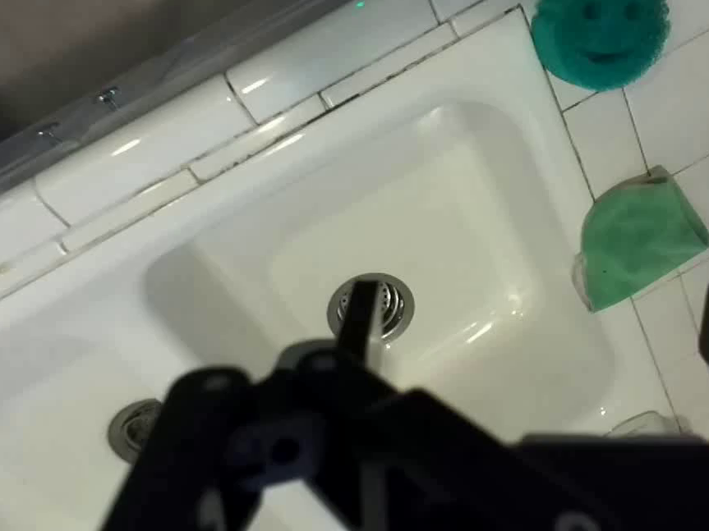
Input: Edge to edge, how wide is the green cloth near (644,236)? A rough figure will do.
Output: Around 11 cm across.
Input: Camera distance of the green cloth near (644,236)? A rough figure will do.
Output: Close to 56 cm.
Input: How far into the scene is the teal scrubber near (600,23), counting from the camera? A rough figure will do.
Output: Roughly 44 cm from the viewpoint.
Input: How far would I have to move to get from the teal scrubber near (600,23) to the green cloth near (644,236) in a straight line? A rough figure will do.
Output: My estimate is 21 cm.
